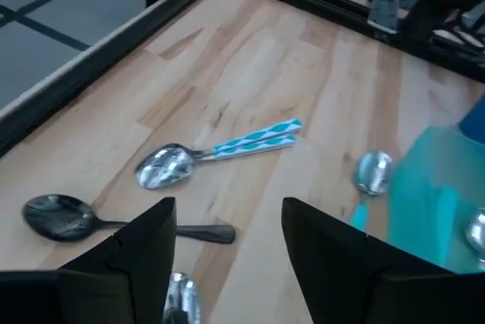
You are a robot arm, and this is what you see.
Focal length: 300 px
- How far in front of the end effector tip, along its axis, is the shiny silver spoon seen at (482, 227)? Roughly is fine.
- around 16 centimeters
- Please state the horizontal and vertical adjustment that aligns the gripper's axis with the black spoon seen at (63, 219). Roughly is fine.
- left by 12 centimeters, then down by 7 centimeters
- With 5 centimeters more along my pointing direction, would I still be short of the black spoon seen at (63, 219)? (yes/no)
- yes
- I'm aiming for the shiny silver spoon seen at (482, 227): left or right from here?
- right
